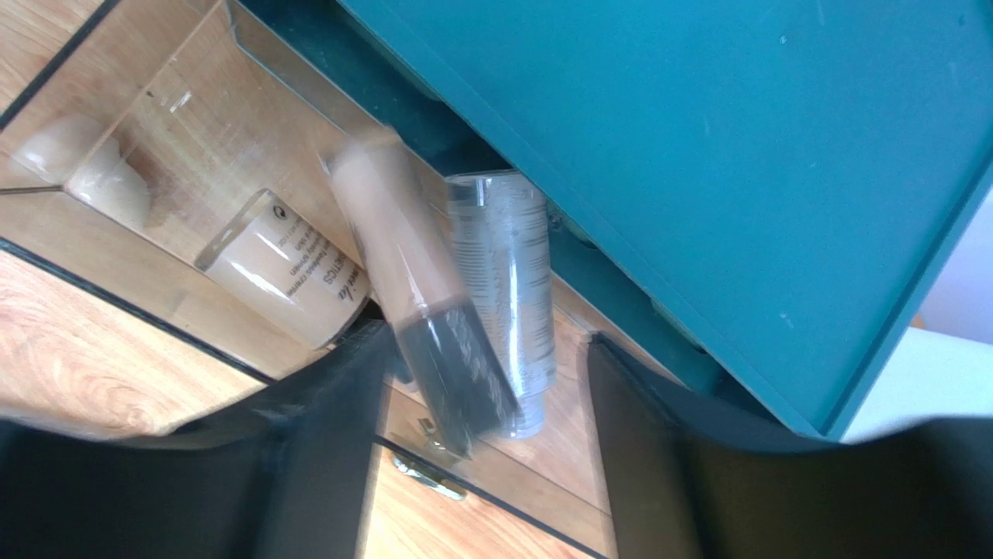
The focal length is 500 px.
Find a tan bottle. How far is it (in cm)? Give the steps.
Position in the image: (285, 269)
Opposite edges: (228, 224), (346, 324)
Size in pixels = sqrt((346 - 228)^2 + (324 - 224)^2) = 155 px
Actual size ≈ 5.1 cm
Depth = focal length * actual size / size in pixels = 500 * 5.1 / 155 = 16.5 cm
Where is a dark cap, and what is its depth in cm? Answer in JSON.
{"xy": [455, 368], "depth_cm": 15.2}
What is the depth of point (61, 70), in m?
0.229
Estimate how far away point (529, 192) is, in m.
0.171
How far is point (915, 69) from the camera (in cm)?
22.8
